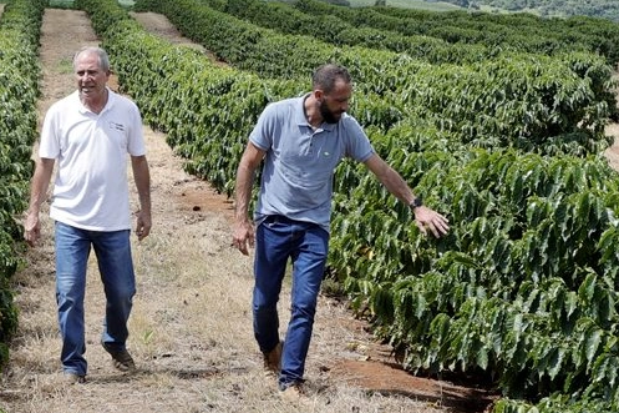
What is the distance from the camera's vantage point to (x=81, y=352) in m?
6.89

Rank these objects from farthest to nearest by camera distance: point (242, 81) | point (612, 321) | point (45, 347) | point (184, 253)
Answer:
point (242, 81)
point (184, 253)
point (45, 347)
point (612, 321)

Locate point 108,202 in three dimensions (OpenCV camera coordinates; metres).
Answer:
(-1.25, -0.02, 6.73)

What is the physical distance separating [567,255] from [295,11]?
127 ft

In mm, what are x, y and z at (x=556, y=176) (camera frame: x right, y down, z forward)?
(1484, -180, 6869)

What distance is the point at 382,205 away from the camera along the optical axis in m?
8.65

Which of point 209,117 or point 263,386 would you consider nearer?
point 263,386

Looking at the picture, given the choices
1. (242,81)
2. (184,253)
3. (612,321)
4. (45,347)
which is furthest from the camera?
(242,81)

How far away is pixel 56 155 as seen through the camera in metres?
6.80

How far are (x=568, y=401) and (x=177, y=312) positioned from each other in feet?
12.1

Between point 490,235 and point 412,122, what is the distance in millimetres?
3440

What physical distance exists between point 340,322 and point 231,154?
498 cm

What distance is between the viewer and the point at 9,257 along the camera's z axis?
8.34m

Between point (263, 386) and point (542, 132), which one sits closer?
point (263, 386)

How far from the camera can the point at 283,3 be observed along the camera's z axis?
53256 mm

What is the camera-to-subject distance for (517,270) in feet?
22.6

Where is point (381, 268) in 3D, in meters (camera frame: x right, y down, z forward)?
(0.54, 0.47, 8.43)

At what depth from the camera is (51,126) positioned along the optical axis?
6768 millimetres

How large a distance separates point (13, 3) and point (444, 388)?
38171 mm

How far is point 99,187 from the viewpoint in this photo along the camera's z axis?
669 centimetres

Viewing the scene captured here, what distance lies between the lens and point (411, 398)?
727 cm

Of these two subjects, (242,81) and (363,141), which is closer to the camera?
(363,141)

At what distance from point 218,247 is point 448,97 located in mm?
5940
